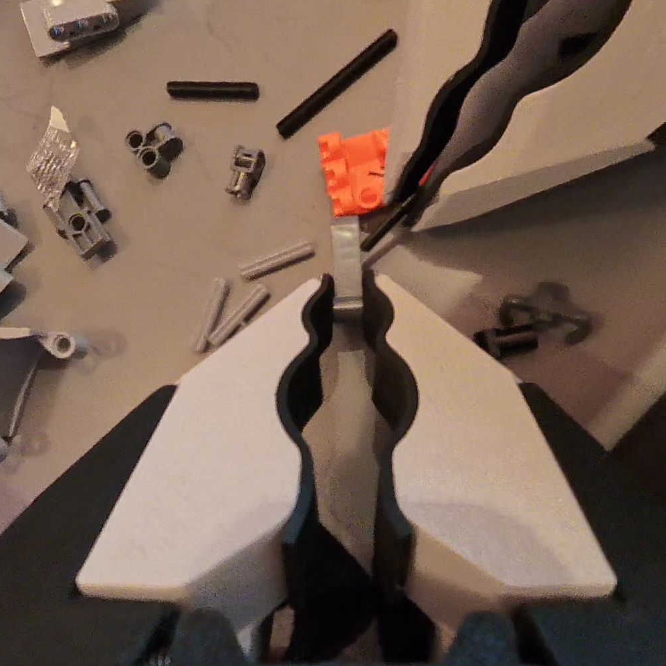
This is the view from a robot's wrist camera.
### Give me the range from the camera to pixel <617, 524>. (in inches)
Somewhere near 3 inches.

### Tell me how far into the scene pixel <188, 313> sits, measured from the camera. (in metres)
It's 0.17 metres away.

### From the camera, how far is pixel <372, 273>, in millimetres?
It's roughly 134 millimetres from the lens.

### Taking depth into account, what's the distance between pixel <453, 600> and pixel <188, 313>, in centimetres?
The distance is about 13 centimetres.

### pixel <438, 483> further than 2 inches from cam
yes

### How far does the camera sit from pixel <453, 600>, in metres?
That's 0.07 metres.

